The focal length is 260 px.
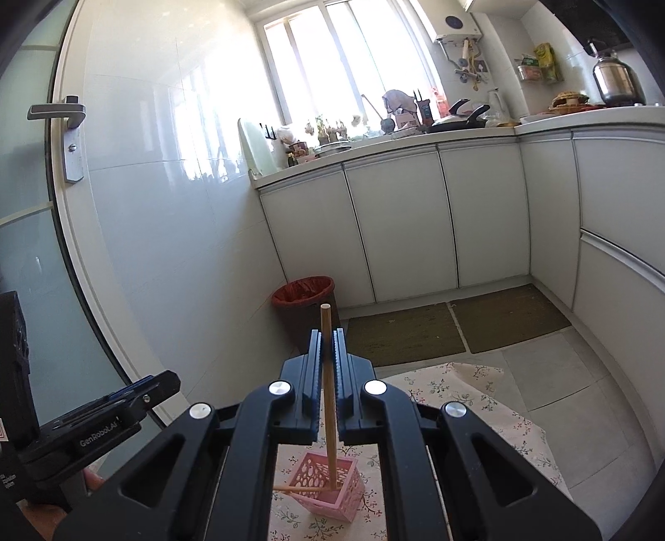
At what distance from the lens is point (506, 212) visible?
0.901 meters

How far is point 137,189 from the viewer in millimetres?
483

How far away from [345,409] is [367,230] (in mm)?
1036

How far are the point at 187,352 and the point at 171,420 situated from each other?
0.251 metres

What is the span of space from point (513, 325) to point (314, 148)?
1459 mm

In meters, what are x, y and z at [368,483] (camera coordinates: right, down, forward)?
(0.063, 0.321, 0.296)

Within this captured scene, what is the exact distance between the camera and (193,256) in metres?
0.674

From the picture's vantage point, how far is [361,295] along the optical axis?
47.21 inches

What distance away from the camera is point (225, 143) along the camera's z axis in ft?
2.888

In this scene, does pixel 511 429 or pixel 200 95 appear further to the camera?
pixel 200 95

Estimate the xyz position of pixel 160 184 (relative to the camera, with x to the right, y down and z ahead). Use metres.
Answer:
(-0.460, -0.250, 0.561)

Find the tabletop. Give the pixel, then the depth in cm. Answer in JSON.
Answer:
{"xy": [495, 420], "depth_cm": 31.6}

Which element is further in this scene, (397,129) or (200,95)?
(397,129)

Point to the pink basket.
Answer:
[333,487]

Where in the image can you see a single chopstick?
(327, 400)

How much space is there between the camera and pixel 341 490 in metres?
0.220

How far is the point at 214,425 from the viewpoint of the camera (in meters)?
0.061

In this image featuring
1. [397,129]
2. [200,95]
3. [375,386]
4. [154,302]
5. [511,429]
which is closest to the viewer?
[375,386]

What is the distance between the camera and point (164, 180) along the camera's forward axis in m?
0.577

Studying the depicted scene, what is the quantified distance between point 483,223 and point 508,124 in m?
0.638
